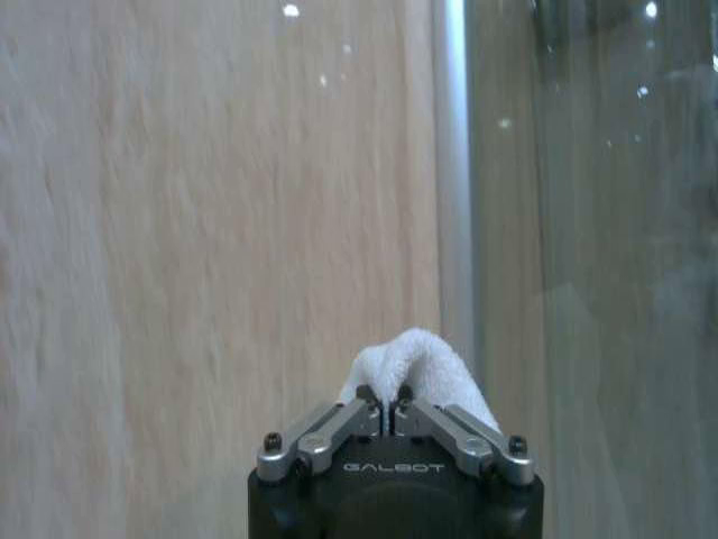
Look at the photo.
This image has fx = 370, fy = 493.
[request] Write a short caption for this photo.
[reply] Robot gripper near a wood-grain surface
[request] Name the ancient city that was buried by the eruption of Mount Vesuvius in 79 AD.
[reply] Pompeii was buried by the eruption of Mount Vesuvius in 79 AD.
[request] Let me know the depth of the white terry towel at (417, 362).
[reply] Approx. 17.0 cm
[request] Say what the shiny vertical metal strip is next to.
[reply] The metal strip is between the light wood-grain surface and a glossy, reflective panel.
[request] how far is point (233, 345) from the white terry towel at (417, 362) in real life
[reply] Approx. 9.9 cm
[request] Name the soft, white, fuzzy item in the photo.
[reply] a towel or cloth
